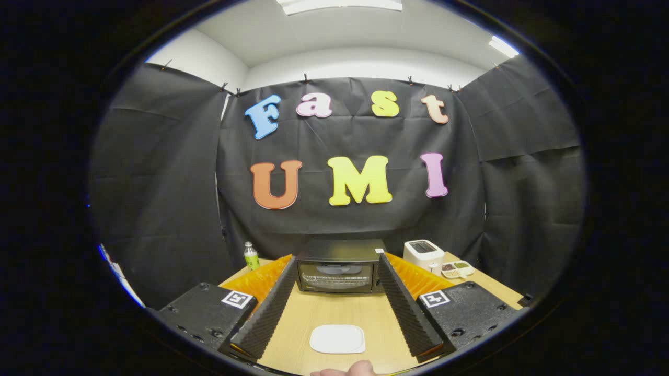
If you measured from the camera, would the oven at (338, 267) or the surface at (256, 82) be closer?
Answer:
oven at (338, 267)
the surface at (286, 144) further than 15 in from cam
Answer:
Yes.
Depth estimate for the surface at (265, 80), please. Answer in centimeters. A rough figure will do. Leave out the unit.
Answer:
105
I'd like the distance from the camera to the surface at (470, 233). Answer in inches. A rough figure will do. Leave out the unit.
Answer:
33
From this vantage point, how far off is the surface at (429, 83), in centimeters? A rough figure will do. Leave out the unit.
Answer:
99
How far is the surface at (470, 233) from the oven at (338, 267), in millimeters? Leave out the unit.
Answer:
956
